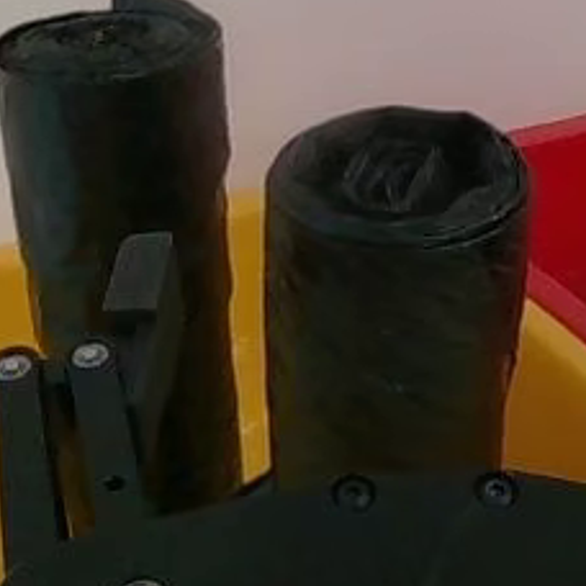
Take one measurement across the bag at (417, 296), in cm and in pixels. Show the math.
Real size ≈ 4.1 cm
Endpoints: (266, 296), (525, 296)
Size in the image = 525 − 266 = 259 px
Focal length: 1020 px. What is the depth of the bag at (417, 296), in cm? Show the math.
Depth = focal length × real size / size in the image = 1020 × 4.1 / 259 = 16.1 cm
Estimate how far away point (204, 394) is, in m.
0.239
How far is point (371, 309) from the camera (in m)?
0.148
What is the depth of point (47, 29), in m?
0.218
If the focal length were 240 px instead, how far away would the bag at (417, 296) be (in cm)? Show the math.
Depth = focal length × real size / size in the image = 240 × 4.1 / 259 = 3.8 cm
